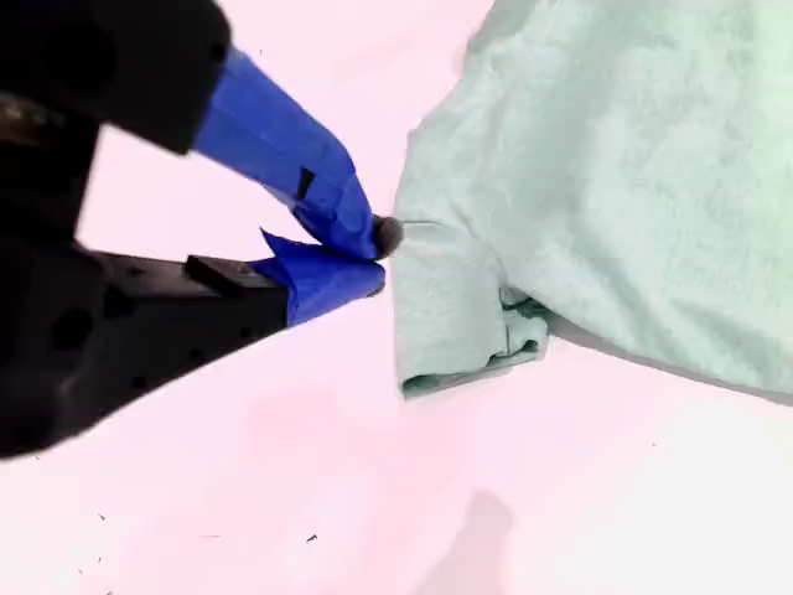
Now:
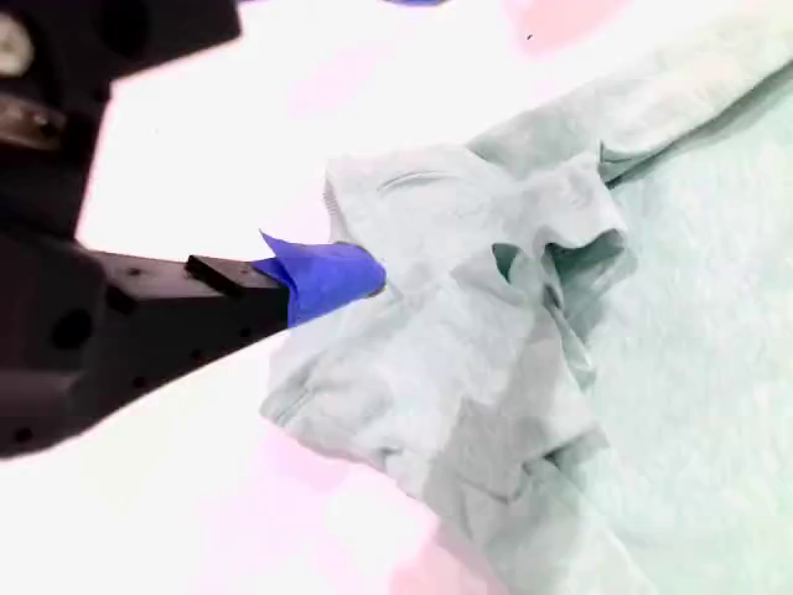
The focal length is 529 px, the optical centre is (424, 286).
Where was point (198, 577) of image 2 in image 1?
[229, 370]
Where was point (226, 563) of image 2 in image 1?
[257, 359]
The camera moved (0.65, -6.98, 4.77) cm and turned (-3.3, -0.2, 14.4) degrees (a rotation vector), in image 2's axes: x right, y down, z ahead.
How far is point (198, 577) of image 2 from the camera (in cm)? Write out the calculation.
Match in image 1: (229, 370)
Lens distortion: too large to triangulate
Estimated depth ~ 20.4 cm
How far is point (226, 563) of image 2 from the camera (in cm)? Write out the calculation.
Match in image 1: (257, 359)
Lens distortion: too large to triangulate
Estimated depth ~ 19.6 cm
